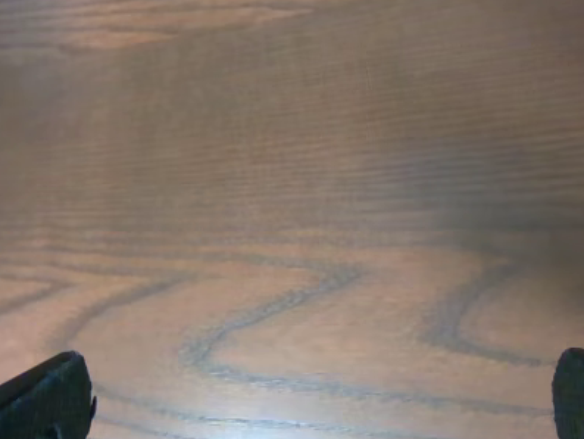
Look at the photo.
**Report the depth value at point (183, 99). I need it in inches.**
13.1 in

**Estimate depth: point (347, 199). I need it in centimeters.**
27.7 cm

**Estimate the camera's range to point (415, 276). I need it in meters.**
0.255 m

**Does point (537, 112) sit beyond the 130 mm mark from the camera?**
yes

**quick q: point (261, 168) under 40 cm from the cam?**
yes

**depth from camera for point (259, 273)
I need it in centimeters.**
28.2 cm

